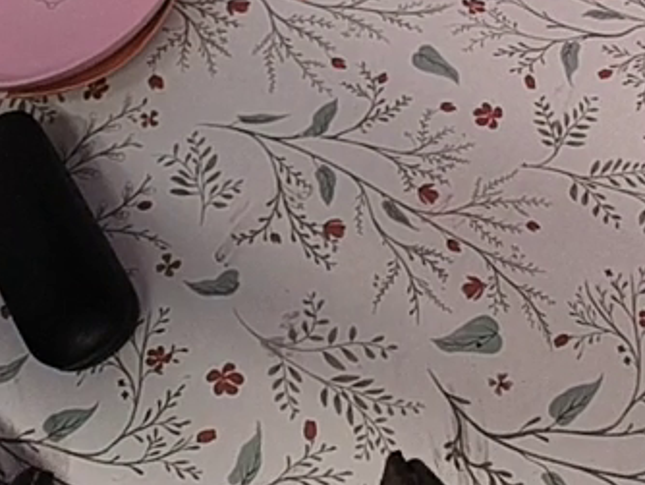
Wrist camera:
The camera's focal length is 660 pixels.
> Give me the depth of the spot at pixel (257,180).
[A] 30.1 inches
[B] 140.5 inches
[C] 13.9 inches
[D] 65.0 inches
C
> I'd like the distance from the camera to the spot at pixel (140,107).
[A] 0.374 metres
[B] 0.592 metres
A
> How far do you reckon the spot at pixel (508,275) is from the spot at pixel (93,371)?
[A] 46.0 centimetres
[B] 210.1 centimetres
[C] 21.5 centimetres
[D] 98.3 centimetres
C
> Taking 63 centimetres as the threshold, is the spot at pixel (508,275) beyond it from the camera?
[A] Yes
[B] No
B
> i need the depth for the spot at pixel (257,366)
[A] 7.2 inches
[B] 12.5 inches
B
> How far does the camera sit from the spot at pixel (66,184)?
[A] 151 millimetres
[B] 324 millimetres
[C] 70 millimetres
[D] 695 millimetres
B
